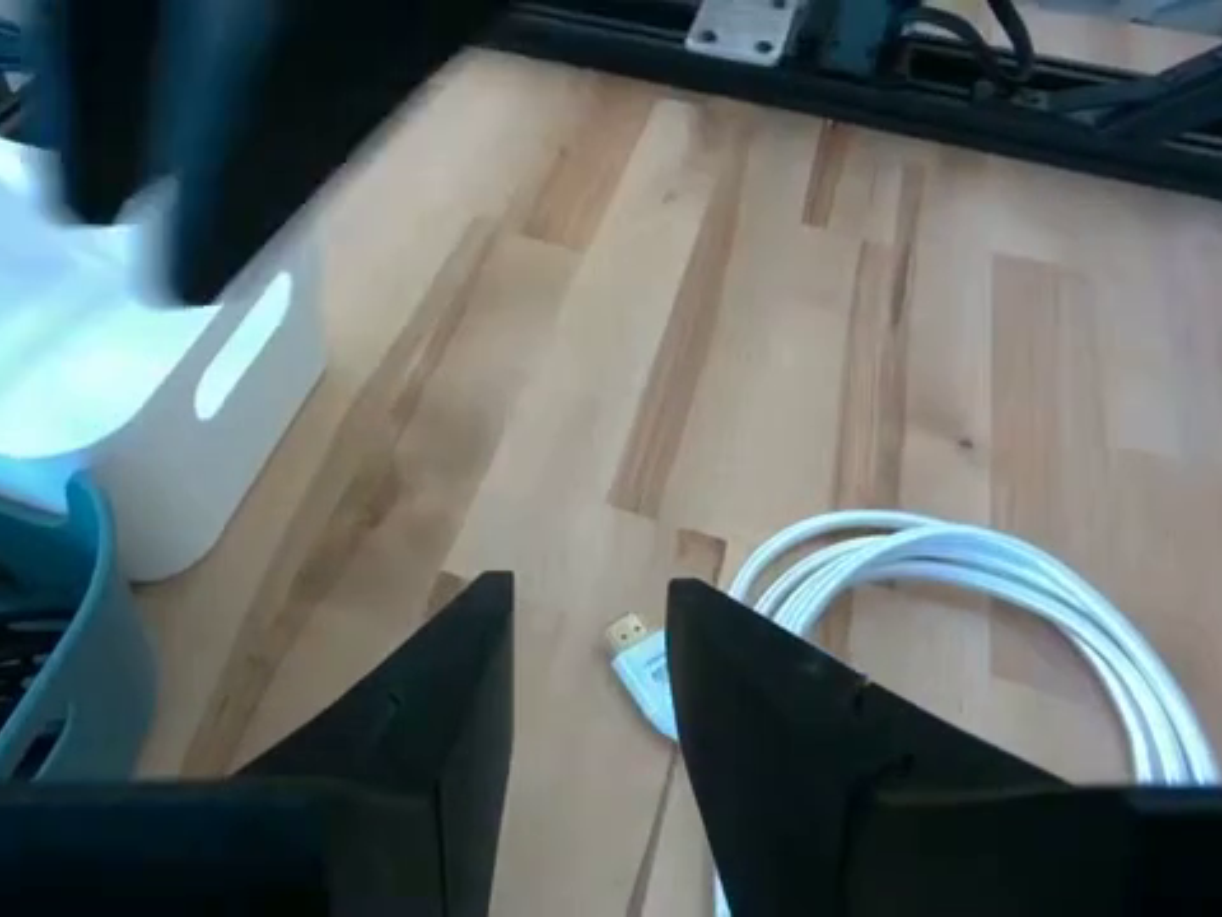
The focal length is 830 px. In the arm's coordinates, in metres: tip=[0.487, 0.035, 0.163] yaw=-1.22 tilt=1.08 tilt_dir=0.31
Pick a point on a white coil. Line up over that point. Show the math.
White coil: pixel (968, 612)
Going straight down, the gripper lands at: (523, 898)
Error right in the image ≈ 0.146 m
Error up in the image ≈ 0.084 m
Image right, in the arm's axes = (cos(yaw), sin(yaw)) = (cos(-1.22), sin(-1.22)) = (0.344, -0.939)
Image up, in the arm's axes = (-sin(yaw), cos(yaw)) = (0.939, 0.344)
Move = error right × image right + error up × image up = 0.146 × (0.344, -0.939) + 0.084 × (0.939, 0.344) = (0.129, -0.108) m
Target = tip + move = (0.487, 0.035) + (0.129, -0.108) = (0.616, -0.073) m
Distance to move = √(0.129² + (-0.108)²) = 0.168 m
Lined up to begin with (within 0.02 m)? 0.168 ≥ 0.02, so no
